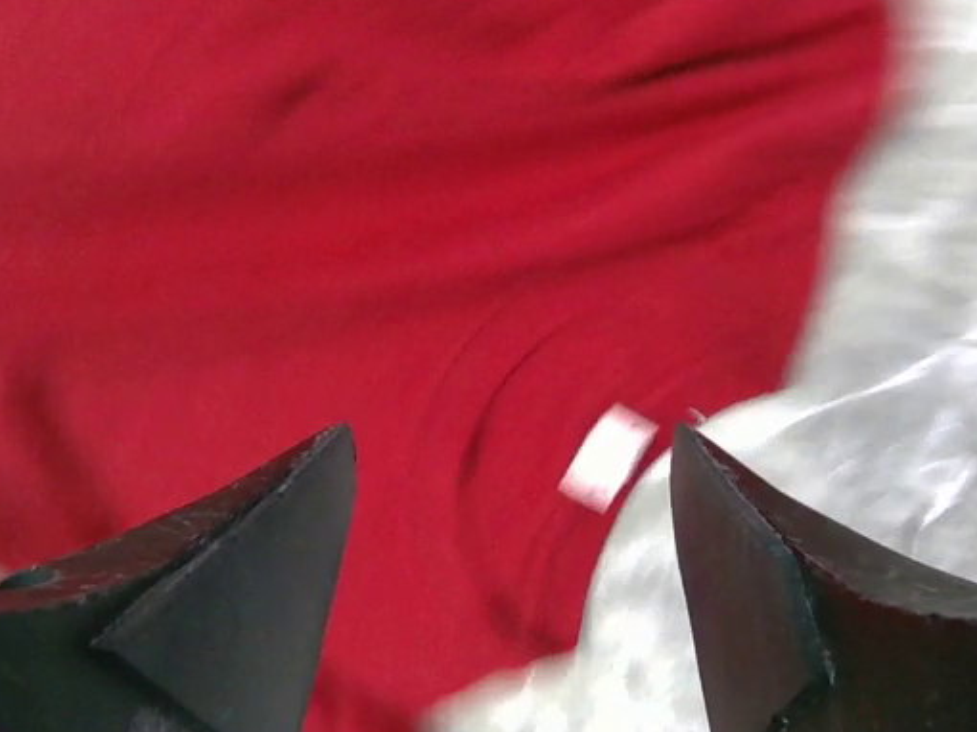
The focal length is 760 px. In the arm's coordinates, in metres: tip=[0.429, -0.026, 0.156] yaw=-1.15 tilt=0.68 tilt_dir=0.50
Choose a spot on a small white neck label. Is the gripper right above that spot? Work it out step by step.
Small white neck label: pixel (604, 464)
Going straight down, the gripper lands at: (551, 327)
Offset right in the picture ≈ 0.021 m
Offset up in the picture ≈ -0.055 m
Picture right, in the arm's axes = (cos(yaw), sin(yaw)) = (cos(-1.15), sin(-1.15)) = (0.408, -0.913)
Picture up, in the arm's axes = (-sin(yaw), cos(yaw)) = (0.913, 0.408)
Move = offset right × picture right + offset up × picture up = 0.021 × (0.408, -0.913) + (-0.055) × (0.913, 0.408) = (-0.042, -0.042) m
New position = tip + move = (0.429, -0.026) + (-0.042, -0.042) = (0.387, -0.068) m
Distance to move = √((-0.042)² + (-0.042)²) = 0.059 m
Lined up (within 0.02 m)? 0.059 ≥ 0.02, so no
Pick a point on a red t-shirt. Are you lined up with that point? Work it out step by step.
Red t-shirt: pixel (451, 173)
Going straight down, the gripper lands at: (551, 327)
Offset right in the picture ≈ -0.037 m
Offset up in the picture ≈ 0.058 m
Picture right, in the arm's axes = (cos(yaw), sin(yaw)) = (cos(-1.15), sin(-1.15)) = (0.408, -0.913)
Picture up, in the arm's axes = (-sin(yaw), cos(yaw)) = (0.913, 0.408)
Move = offset right × picture right + offset up × picture up = -0.037 × (0.408, -0.913) + 0.058 × (0.913, 0.408) = (0.038, 0.057) m
New position = tip + move = (0.429, -0.026) + (0.038, 0.057) = (0.467, 0.031) m
Distance to move = √(0.038² + 0.057²) = 0.069 m
Lined up (within 0.02 m)? 0.069 ≥ 0.02, so no
